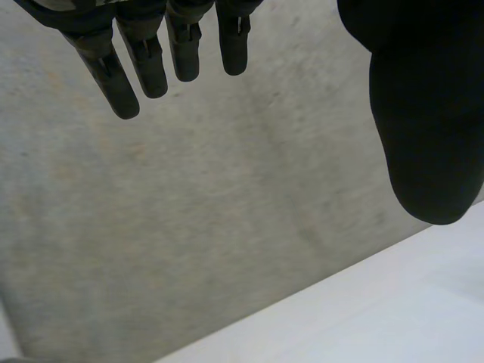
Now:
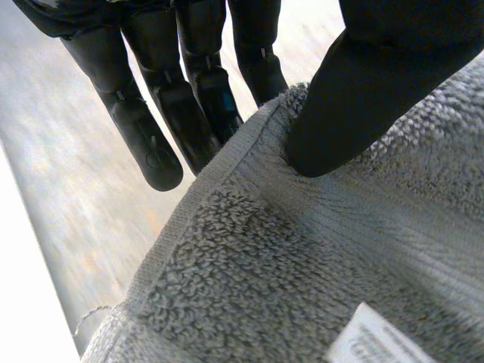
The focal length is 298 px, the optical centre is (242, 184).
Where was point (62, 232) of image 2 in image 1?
out of view
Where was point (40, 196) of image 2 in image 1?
out of view
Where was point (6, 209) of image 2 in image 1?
out of view
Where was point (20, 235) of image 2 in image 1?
out of view
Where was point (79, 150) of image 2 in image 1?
out of view
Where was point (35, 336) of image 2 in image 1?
out of view
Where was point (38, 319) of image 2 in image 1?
out of view
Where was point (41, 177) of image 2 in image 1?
out of view
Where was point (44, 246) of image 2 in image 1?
out of view
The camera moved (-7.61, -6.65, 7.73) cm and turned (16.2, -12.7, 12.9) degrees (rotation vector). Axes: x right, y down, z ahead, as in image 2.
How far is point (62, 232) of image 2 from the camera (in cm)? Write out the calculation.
Same point in image 1: out of view, so can't triangulate
Depth by eye ~ 60.5 cm
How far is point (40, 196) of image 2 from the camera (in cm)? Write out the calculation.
Same point in image 1: out of view, so can't triangulate
Depth by eye ~ 63.5 cm
